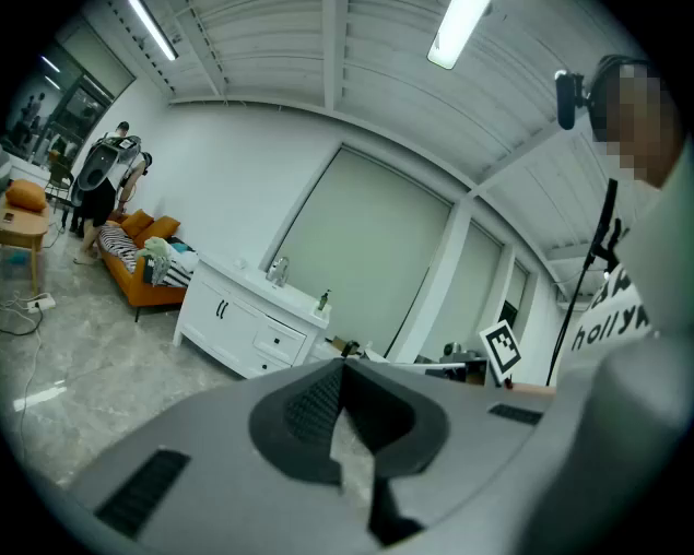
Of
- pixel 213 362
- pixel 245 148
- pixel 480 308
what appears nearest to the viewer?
pixel 213 362

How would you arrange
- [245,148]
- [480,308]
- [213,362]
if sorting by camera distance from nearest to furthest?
[213,362], [245,148], [480,308]

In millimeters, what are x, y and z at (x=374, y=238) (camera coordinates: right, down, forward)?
(293, -416, 1724)

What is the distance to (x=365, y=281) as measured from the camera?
1707 millimetres

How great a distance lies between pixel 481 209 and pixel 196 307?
3.088 m

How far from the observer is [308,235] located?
5.448 ft

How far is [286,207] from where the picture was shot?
58.03 inches

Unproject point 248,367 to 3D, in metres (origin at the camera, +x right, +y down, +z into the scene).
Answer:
(-0.663, 0.612, 0.931)

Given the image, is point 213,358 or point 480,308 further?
point 480,308

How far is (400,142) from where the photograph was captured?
149.4cm

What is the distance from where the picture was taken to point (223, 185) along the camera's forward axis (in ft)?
4.657

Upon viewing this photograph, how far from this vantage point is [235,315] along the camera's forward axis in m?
0.942

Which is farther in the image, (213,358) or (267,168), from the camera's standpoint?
(267,168)

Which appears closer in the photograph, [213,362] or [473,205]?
[213,362]

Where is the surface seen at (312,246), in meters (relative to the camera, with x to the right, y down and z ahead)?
(-0.361, -0.323, 1.660)

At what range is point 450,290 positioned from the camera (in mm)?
1780

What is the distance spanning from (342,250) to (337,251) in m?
0.058

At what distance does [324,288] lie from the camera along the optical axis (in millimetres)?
1662

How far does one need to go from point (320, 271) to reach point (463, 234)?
66.24 inches

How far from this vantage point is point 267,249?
144.4 centimetres

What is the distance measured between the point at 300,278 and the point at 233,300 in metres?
0.759

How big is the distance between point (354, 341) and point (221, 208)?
1.987 metres

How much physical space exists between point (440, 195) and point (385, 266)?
1.206 meters
